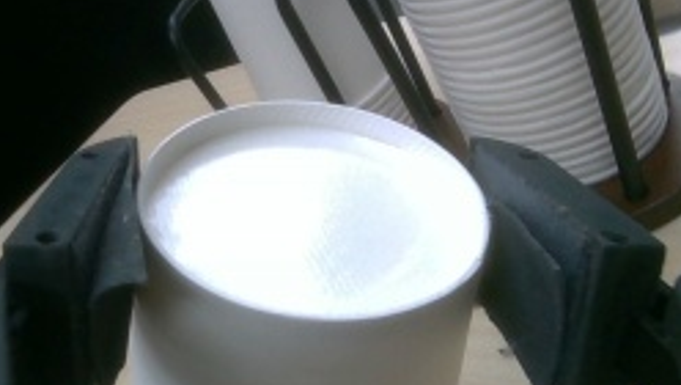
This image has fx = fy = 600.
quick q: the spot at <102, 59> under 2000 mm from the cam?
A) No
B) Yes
B
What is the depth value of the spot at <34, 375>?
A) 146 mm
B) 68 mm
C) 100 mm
B
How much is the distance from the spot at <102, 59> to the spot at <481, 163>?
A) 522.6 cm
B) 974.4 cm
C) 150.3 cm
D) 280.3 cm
C
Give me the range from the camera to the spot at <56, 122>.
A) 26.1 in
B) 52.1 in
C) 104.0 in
B
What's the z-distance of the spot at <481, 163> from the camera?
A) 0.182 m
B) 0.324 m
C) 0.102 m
C
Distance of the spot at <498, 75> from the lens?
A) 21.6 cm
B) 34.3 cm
A
